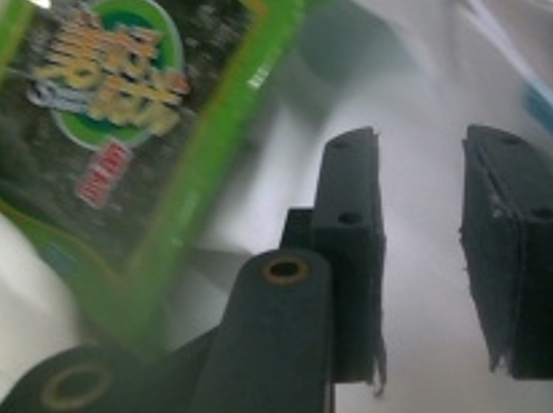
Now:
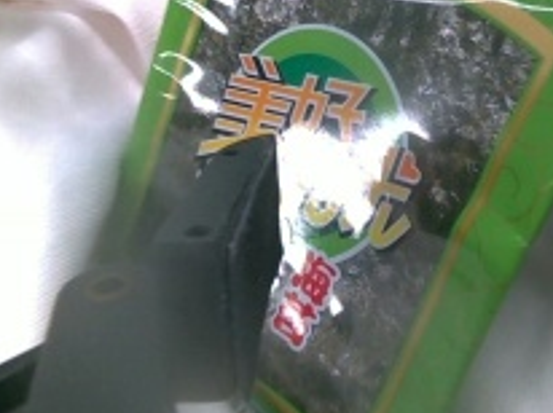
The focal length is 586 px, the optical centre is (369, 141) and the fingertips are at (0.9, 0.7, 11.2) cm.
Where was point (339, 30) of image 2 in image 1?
out of view
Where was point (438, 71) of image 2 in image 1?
[202, 23]
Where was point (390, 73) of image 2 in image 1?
[174, 24]
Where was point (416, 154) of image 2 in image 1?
[186, 74]
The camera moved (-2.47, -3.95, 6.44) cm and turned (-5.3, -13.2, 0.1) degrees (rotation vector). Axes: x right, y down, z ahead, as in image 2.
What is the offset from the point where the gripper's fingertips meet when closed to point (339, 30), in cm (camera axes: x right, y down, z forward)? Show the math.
In image 1: out of view, so can't triangulate
Depth ≈ 11.7 cm
Right of the camera = (x - centre x) * depth / focal length = (339 - 369) * 11.7 / 586 = -0.6 cm
Down from the camera = (y - centre y) * depth / focal length = (30 - 141) * 11.7 / 586 = -2.2 cm
From the fingertips = (right, down, depth) - fingertips = (-0.6, -2.2, 11.7) - (0.9, 0.7, 11.2) = (-1.5, -2.9, 0.5) cm
Between the fingers? no
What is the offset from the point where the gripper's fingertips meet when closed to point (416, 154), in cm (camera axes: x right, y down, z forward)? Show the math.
In image 1: (186, 74)
Lens distortion: small
Without the rotation = (186, 74) rotated by (5.3, 13.2, -0.1) degrees = (325, 22)
Parallax in y = 22 - 154 = -132 px
Pixels from centre = 22 - 141 = -119 px
Depth = (focal length * move down - pixels from centre * move ahead) / parallax = (586 * (-3.95) - (-119) * 6.44) / (-132) = (-2314.7 - (-766.36)) / (-132) = -1548.34 / (-132) = 11.7 cm
Right of the camera = (x - centre x) * depth / focal length = (416 - 369) * 11.7 / 586 = 0.9 cm
Down from the camera = (y - centre y) * depth / focal length = (154 - 141) * 11.7 / 586 = 0.3 cm
From the fingertips = (right, down, depth) - fingertips = (0.9, 0.3, 11.7) - (0.9, 0.7, 11.2) = (0.0, -0.4, 0.5) cm
Between the fingers? maybe
